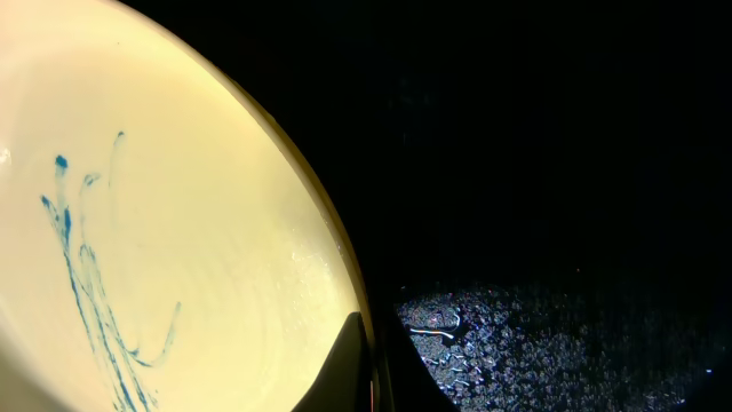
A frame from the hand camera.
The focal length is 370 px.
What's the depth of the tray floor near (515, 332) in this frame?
0.099 m.
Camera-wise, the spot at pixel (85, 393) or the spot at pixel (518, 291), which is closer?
The spot at pixel (518, 291).
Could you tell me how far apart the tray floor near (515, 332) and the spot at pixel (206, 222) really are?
0.090 m.
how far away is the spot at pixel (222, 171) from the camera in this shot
0.099 m.
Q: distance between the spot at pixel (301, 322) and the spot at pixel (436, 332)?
0.038 m.
